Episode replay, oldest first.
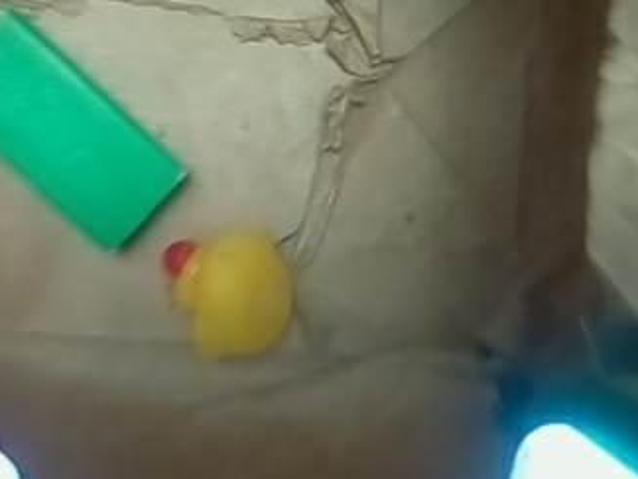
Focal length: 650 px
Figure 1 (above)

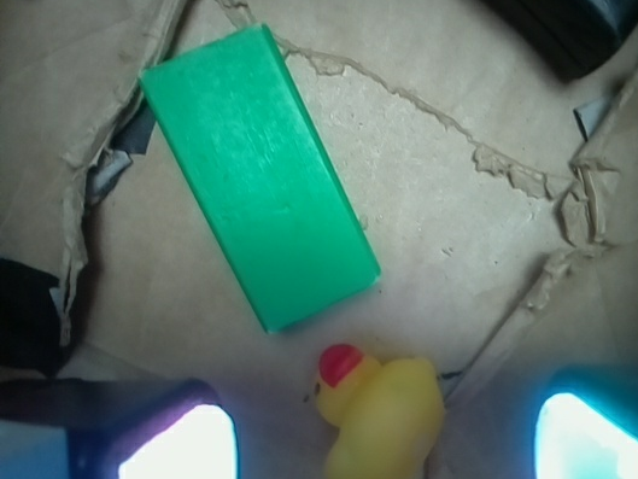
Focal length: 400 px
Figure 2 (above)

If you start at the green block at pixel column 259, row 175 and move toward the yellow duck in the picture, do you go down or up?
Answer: down
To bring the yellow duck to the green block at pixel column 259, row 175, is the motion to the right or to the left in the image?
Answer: left
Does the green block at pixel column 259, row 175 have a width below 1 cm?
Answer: no
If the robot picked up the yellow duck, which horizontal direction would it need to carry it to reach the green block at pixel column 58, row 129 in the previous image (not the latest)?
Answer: left
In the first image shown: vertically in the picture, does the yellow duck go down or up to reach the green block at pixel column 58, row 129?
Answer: up
